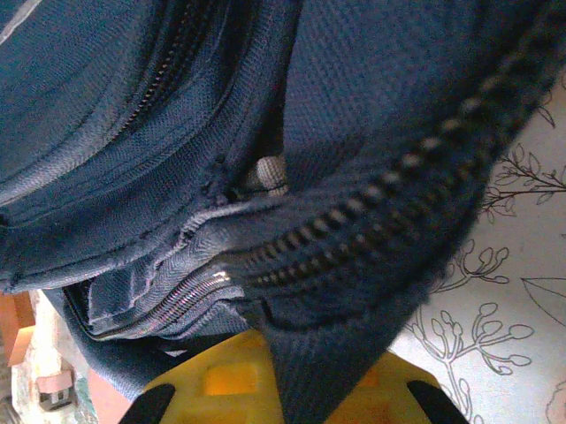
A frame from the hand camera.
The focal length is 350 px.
Q1. From the camera, how far is pixel x=88, y=321? Report lengths in cm. Digits only.
A1. 14

Q2. what is distance between pixel x=490, y=192 and pixel x=153, y=73
Report lengths in cm. Digits only.
A2. 11

Q3. Straight-line distance, pixel x=162, y=124 to pixel x=394, y=381? Report lengths in cm. Digits only.
A3. 10

Q4. please estimate depth for pixel x=475, y=358
Report lengths in cm. Digits only.
A4. 11

Q5. If I'm looking through this camera, how far away is pixel x=153, y=73? Report lengths in cm. Digits only.
A5. 11

Q6. depth from camera for pixel x=162, y=124
Report lengths in cm. Digits only.
A6. 12

Q7. Between pixel x=490, y=192 and pixel x=69, y=245, what's closest to the camera?
A7. pixel x=490, y=192

